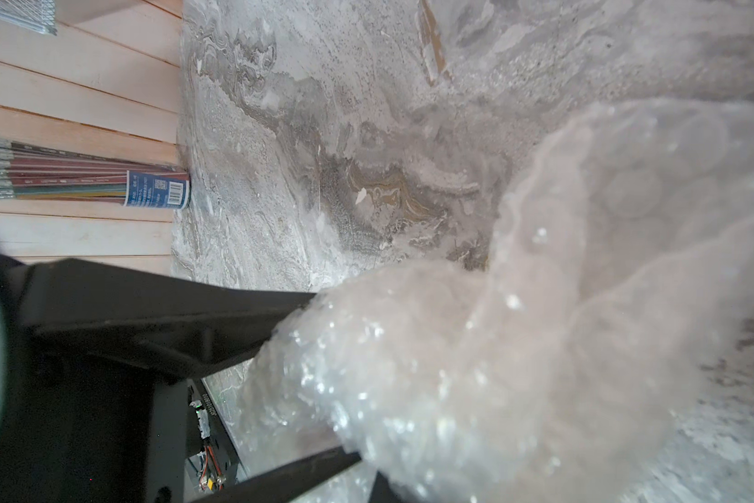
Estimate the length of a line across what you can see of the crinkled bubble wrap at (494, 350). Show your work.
Real size ≈ 13.9 cm
Endpoints: (402, 493), (658, 99)
Size in the image = √((658 − 402)² + (493 − 99)²) = 470 px
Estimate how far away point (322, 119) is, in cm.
23.6
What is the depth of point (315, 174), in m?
0.245
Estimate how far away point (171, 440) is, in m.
0.101
